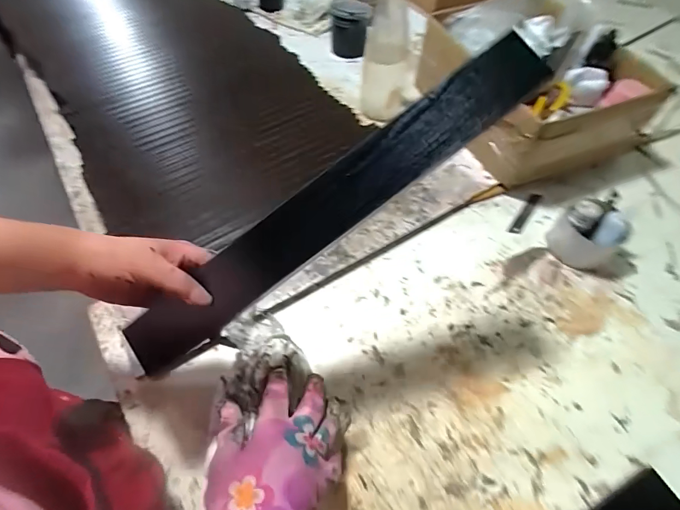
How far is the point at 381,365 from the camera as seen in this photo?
44.9 centimetres

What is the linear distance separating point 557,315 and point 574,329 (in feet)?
0.082

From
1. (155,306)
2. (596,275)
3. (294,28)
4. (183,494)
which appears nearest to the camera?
(155,306)

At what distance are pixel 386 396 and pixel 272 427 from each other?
6.38 inches

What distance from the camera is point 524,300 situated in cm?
50.6

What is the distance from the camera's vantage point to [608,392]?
442 mm

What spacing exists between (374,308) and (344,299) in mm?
41

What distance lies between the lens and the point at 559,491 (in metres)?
0.382

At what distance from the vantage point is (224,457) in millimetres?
301

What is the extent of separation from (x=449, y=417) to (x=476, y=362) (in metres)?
0.075

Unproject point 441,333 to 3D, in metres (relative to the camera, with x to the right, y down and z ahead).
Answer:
(0.126, 0.098, 0.475)

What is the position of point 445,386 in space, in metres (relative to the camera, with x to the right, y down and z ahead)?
(0.121, 0.152, 0.438)

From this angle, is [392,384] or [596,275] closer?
[392,384]

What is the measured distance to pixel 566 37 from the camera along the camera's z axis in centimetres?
61.4

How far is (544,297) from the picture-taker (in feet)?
1.668

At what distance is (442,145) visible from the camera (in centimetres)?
28.5

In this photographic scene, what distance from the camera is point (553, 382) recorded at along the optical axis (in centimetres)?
44.5

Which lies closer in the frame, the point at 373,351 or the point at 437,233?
the point at 373,351

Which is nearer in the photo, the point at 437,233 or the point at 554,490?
the point at 554,490

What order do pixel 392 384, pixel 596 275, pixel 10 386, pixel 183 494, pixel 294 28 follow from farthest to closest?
1. pixel 294 28
2. pixel 596 275
3. pixel 392 384
4. pixel 183 494
5. pixel 10 386

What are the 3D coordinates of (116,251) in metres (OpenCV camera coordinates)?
(-0.181, -0.002, 0.309)

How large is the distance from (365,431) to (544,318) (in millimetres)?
274

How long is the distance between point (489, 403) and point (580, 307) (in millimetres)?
194
